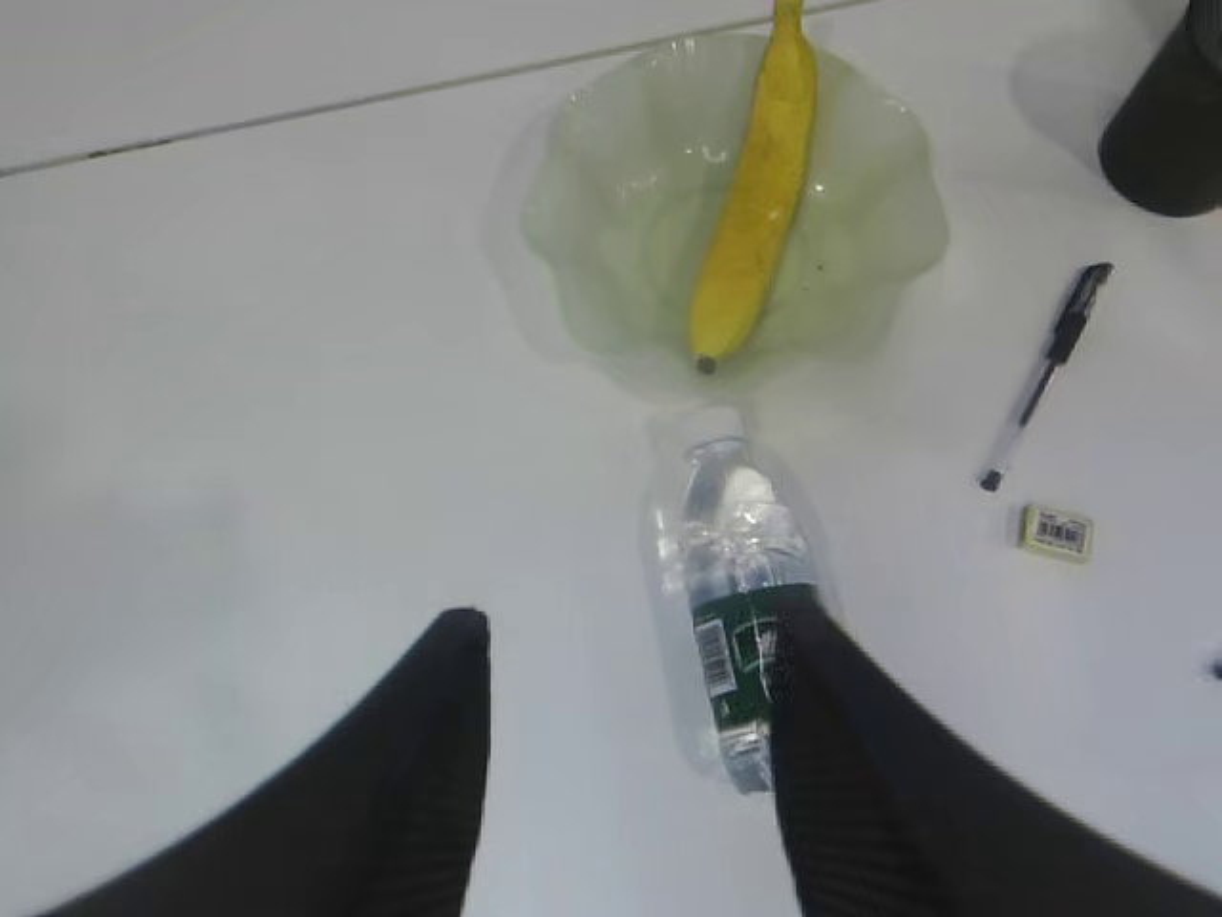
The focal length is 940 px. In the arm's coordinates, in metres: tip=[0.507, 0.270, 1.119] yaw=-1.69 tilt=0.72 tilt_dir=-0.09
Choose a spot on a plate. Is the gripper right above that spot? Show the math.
Plate: pixel (573, 211)
Spot straight below the gripper: (636, 745)
Offset right in the image ≈ -0.036 m
Offset up in the image ≈ 0.280 m
Image right, in the arm's axes = (cos(yaw), sin(yaw)) = (cos(-1.69), sin(-1.69)) = (-0.119, -0.993)
Image up, in the arm's axes = (-sin(yaw), cos(yaw)) = (0.993, -0.119)
Move = offset right · image right + offset up · image up = -0.036 · (-0.119, -0.993) + 0.280 · (0.993, -0.119) = (0.282, 0.002) m
Target = tip + move = (0.507, 0.270) + (0.282, 0.002) = (0.789, 0.272) m
Distance to move = √(0.282² + 0.002²) = 0.282 m
Lined up (within 0.02 m)? 0.282 ≥ 0.02, so no
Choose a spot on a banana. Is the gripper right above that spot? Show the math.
Banana: pixel (751, 191)
Spot straight below the gripper: (636, 745)
Offset right in the image ≈ 0.062 m
Offset up in the image ≈ 0.285 m
Image right, in the arm's axes = (cos(yaw), sin(yaw)) = (cos(-1.69), sin(-1.69)) = (-0.119, -0.993)
Image up, in the arm's axes = (-sin(yaw), cos(yaw)) = (0.993, -0.119)
Move = offset right · image right + offset up · image up = 0.062 · (-0.119, -0.993) + 0.285 · (0.993, -0.119) = (0.276, -0.095) m
Target = tip + move = (0.507, 0.270) + (0.276, -0.095) = (0.783, 0.175) m
Distance to move = √(0.276² + (-0.095)²) = 0.292 m
Lined up (within 0.02 m)? 0.292 ≥ 0.02, so no
